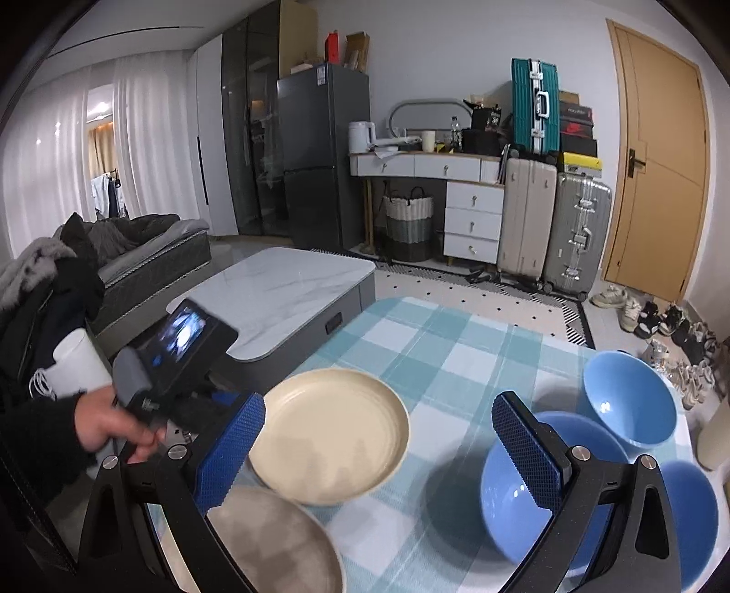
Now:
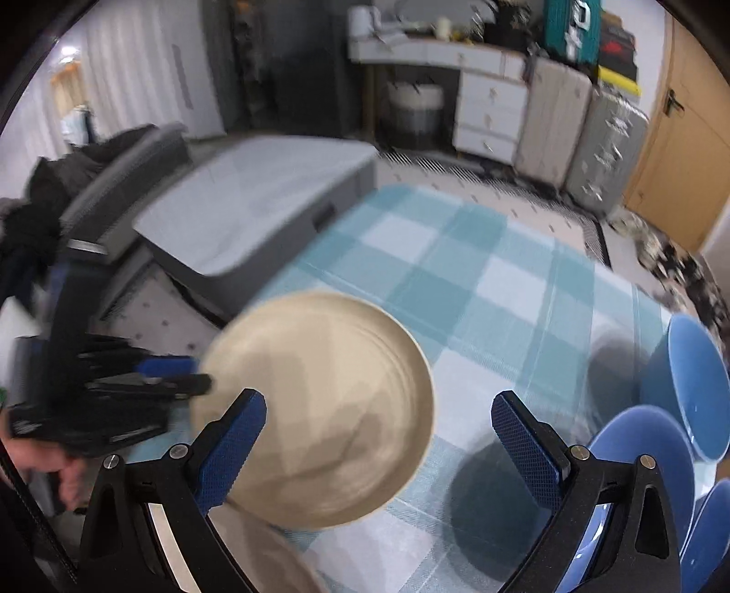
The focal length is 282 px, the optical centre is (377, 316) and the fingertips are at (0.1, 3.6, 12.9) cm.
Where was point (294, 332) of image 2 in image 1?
[313, 395]
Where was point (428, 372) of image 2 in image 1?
[406, 412]
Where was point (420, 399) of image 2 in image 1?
[402, 430]
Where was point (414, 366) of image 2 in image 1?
[397, 411]
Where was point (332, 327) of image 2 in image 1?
[340, 391]
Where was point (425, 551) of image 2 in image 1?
[409, 529]
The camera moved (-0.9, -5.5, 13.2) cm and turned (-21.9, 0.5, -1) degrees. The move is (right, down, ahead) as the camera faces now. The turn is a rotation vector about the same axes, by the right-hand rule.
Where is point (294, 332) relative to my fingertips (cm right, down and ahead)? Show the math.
In image 1: (313, 395)
Lens distortion: too large to triangulate
Depth ≈ 23.9 cm
Right of the camera ≈ -7.3 cm
Down from the camera ≈ 1.5 cm
Offset = (right, down, depth) - fingertips = (-7.3, 1.5, 23.9) - (0.1, 3.6, 12.9) = (-7.4, -2.1, 11.0) cm
Would the fingertips close on that exact spot? no
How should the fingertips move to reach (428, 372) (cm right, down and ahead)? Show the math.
In image 1: (406, 412)
Lens distortion: too large to triangulate
Depth ≈ 20.7 cm
Right of the camera ≈ 3.8 cm
Down from the camera ≈ 4.3 cm
Offset = (right, down, depth) - fingertips = (3.8, 4.3, 20.7) - (0.1, 3.6, 12.9) = (3.7, 0.7, 7.8) cm
Would the fingertips close on that exact spot? no
